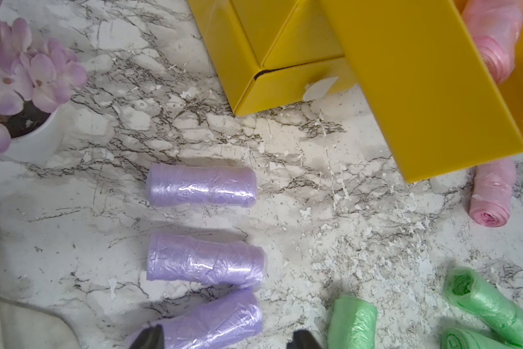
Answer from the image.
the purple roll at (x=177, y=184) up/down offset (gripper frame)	2.7 centimeters down
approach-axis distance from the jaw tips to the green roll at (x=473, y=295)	15.6 centimeters
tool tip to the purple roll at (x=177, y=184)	16.3 centimeters
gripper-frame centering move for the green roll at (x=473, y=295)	26.8 centimeters right, 15.2 centimeters down
